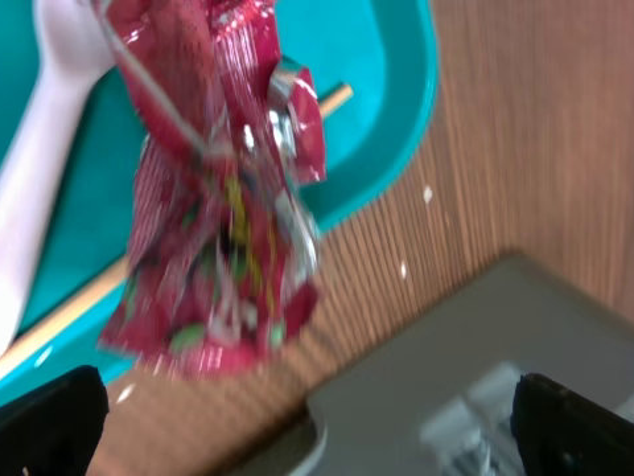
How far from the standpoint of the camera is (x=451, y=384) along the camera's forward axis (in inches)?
8.67

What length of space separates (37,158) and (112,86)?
0.031m

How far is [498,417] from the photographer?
0.202 m

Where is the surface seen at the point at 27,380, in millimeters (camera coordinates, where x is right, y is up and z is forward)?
(-108, -53, 156)

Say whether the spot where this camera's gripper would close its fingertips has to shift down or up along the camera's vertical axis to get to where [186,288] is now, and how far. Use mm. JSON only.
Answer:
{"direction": "up", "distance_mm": 21}

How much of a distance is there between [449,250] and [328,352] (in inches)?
3.50

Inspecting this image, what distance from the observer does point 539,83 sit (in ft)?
0.726

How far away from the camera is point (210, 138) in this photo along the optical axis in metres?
0.104

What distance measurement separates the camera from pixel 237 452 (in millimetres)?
234

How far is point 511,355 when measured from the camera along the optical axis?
221 mm

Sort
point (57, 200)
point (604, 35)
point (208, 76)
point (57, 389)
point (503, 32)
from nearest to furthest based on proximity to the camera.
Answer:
point (57, 389) < point (208, 76) < point (57, 200) < point (503, 32) < point (604, 35)

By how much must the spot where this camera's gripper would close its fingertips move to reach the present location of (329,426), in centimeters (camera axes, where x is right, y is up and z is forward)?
(0.9, -6.5, 13.0)

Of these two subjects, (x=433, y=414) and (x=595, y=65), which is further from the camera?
(x=595, y=65)

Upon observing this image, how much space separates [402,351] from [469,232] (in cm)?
7.8

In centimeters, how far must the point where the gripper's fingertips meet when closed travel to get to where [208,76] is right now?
7.6

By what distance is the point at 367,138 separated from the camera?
18.1cm

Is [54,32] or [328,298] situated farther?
[328,298]

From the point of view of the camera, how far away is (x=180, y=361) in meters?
0.113

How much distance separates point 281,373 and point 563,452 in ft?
0.531

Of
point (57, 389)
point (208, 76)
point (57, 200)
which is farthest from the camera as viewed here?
point (57, 200)

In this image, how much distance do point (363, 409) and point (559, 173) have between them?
0.597ft

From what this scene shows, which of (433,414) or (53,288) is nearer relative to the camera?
(53,288)

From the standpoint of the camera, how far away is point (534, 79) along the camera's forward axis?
0.716 ft

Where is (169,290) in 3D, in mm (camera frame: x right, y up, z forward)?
(-39, -14, 113)

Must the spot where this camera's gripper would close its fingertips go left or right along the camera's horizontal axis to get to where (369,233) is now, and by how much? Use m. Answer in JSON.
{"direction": "right", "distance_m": 0.028}

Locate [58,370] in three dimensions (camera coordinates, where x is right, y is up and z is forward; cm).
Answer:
(-9.7, -5.0, 15.8)

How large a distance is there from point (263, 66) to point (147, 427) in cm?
17.0
